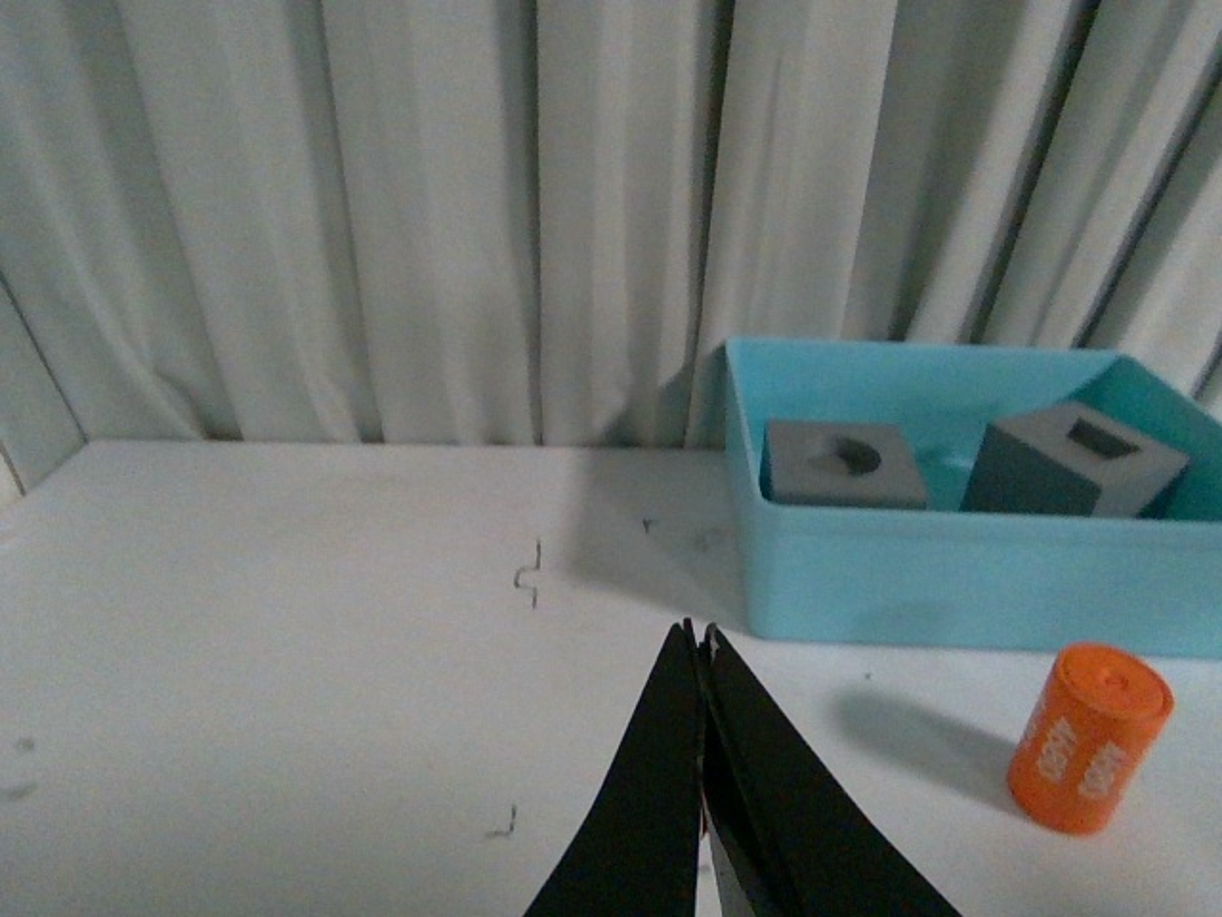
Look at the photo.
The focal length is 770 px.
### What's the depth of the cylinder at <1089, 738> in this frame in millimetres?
324 millimeters

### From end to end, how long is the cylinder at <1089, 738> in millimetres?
92 millimeters

